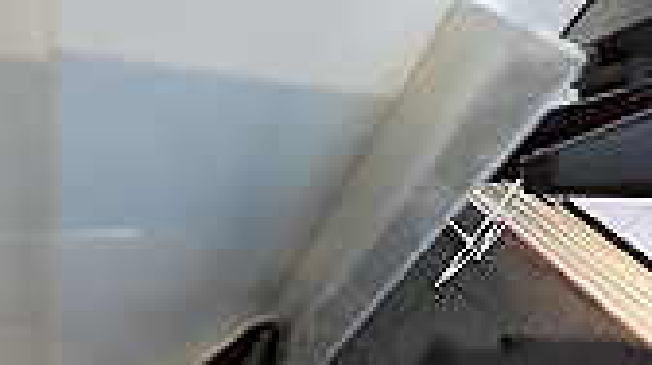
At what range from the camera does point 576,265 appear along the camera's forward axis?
2.54 m

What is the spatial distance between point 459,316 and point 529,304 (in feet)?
1.95

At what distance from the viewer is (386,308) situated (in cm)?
152.5

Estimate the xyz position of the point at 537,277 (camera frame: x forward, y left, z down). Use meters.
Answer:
(2.233, -1.392, 0.549)

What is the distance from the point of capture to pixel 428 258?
6.360 ft

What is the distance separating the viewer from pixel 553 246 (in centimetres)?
263.9

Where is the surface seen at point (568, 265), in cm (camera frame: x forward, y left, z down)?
(249.1, -177.8, 53.0)

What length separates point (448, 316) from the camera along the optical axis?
1.64 m

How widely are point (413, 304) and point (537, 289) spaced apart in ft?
3.40

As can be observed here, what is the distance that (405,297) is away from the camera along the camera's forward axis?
1.64 m

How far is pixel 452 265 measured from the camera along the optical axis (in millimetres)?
1967

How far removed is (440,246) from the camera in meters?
2.07

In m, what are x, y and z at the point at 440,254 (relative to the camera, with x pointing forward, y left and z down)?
(2.017, -0.691, 0.359)

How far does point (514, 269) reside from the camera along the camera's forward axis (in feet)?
7.22
